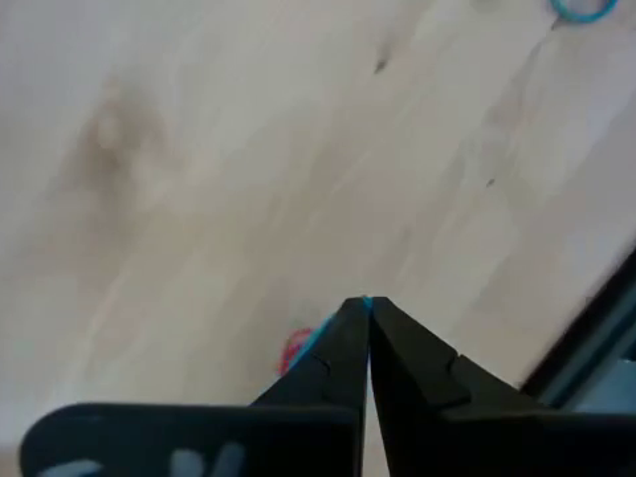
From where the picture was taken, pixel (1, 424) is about 202 millimetres away.
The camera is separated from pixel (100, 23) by 175 millimetres.
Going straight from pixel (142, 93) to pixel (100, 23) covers 32 millimetres.
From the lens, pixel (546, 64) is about 183 millimetres away.
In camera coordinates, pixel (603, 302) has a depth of 203 millimetres.
